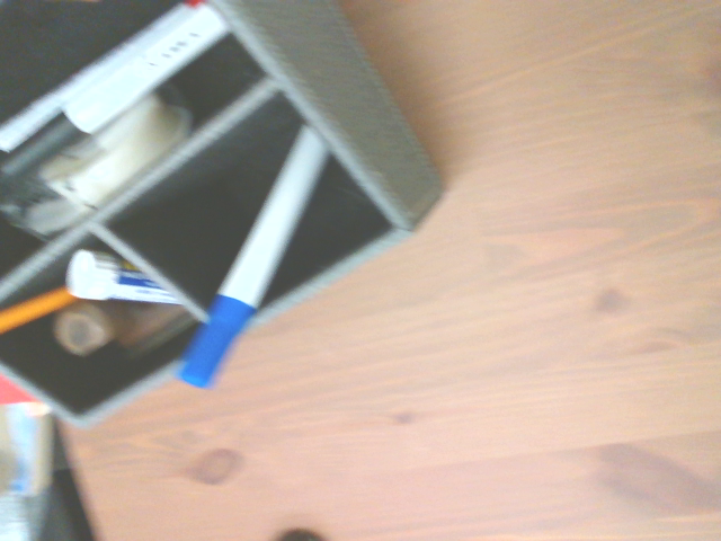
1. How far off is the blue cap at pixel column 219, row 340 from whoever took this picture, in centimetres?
24.4 centimetres.
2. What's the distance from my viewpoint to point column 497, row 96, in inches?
11.6 inches.
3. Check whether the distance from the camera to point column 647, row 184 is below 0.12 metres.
No.
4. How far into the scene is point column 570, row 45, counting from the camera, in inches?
11.2 inches.
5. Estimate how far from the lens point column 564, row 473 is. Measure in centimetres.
34.2 centimetres.
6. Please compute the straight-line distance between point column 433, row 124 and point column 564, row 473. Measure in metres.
0.184 metres.
